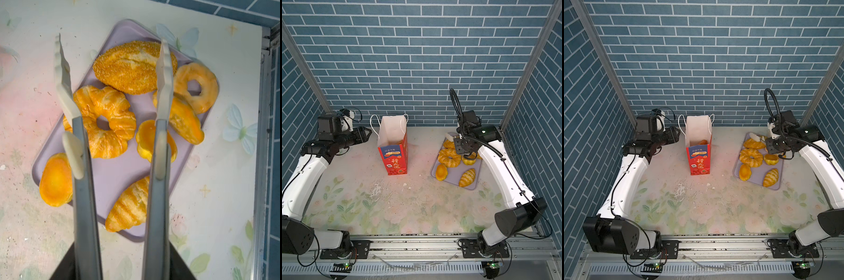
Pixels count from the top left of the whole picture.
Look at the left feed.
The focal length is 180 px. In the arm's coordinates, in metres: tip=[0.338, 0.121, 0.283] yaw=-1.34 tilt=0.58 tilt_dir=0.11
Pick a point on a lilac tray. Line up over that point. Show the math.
Lilac tray: at (116, 173)
Going straight down, the gripper lands at: (106, 189)
Gap right in the picture ≈ 0.020 m
Gap up in the picture ≈ 0.030 m
Picture right, in the arm's axes = (cos(yaw), sin(yaw)) = (cos(-1.34), sin(-1.34)) = (0.229, -0.973)
Picture up, in the arm's axes = (-sin(yaw), cos(yaw)) = (0.973, 0.229)
Move = gap right × picture right + gap up × picture up = 0.020 × (0.229, -0.973) + 0.030 × (0.973, 0.229) = (0.034, -0.013) m
New position = tip + move = (0.338, 0.121) + (0.034, -0.013) = (0.372, 0.108) m
Distance to move = √(0.034² + (-0.013)²) = 0.036 m
Already lined up (within 0.02 m)? 0.036 ≥ 0.02, so no
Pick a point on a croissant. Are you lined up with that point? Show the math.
Croissant: at (128, 205)
Going straight down, the gripper lands at: (106, 189)
Gap right in the picture ≈ 0.039 m
Gap up in the picture ≈ -0.023 m
Picture right, in the arm's axes = (cos(yaw), sin(yaw)) = (cos(-1.34), sin(-1.34)) = (0.229, -0.973)
Picture up, in the arm's axes = (-sin(yaw), cos(yaw)) = (0.973, 0.229)
Move = gap right × picture right + gap up × picture up = 0.039 × (0.229, -0.973) + (-0.023) × (0.973, 0.229) = (-0.013, -0.043) m
New position = tip + move = (0.338, 0.121) + (-0.013, -0.043) = (0.325, 0.078) m
Distance to move = √((-0.013)² + (-0.043)²) = 0.045 m
Lined up (within 0.02 m)? 0.045 ≥ 0.02, so no
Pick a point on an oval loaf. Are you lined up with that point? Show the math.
Oval loaf: at (132, 66)
Going straight down, the gripper lands at: (106, 189)
Gap right in the picture ≈ 0.046 m
Gap up in the picture ≈ 0.213 m
Picture right, in the arm's axes = (cos(yaw), sin(yaw)) = (cos(-1.34), sin(-1.34)) = (0.229, -0.973)
Picture up, in the arm's axes = (-sin(yaw), cos(yaw)) = (0.973, 0.229)
Move = gap right × picture right + gap up × picture up = 0.046 × (0.229, -0.973) + 0.213 × (0.973, 0.229) = (0.218, 0.004) m
New position = tip + move = (0.338, 0.121) + (0.218, 0.004) = (0.556, 0.125) m
Distance to move = √(0.218² + 0.004²) = 0.218 m
Lined up (within 0.02 m)? 0.218 ≥ 0.02, so no
